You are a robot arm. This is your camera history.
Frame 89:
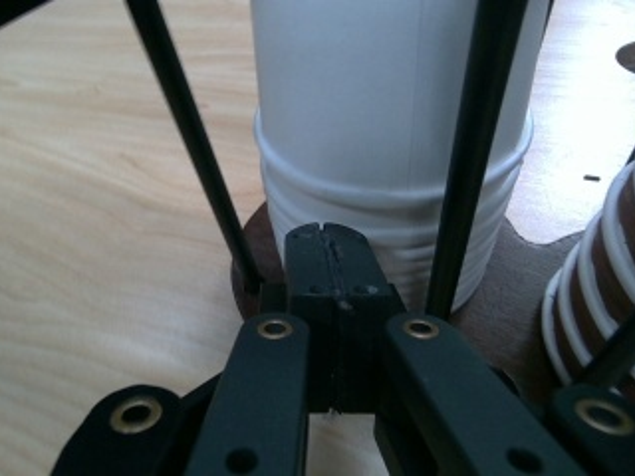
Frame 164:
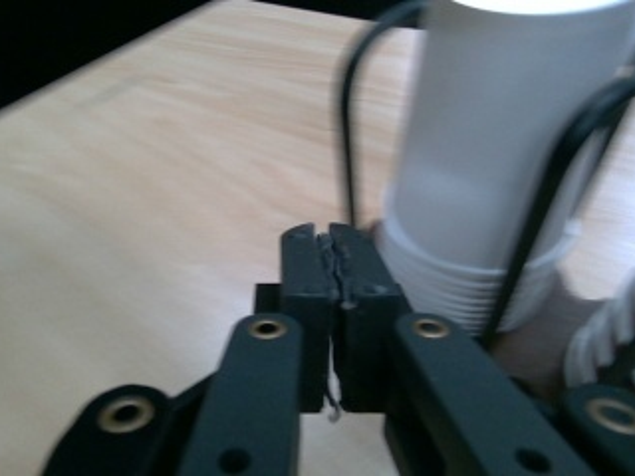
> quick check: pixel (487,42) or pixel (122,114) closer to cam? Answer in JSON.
{"value": "pixel (487,42)"}
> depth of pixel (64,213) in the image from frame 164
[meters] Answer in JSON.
{"value_m": 0.293}
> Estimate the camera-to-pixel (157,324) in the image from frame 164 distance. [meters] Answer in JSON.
{"value_m": 0.226}
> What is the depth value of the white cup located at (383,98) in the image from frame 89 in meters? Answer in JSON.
{"value_m": 0.089}
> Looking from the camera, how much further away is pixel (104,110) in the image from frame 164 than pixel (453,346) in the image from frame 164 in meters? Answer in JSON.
{"value_m": 0.321}
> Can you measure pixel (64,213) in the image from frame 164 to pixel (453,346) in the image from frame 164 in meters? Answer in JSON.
{"value_m": 0.304}
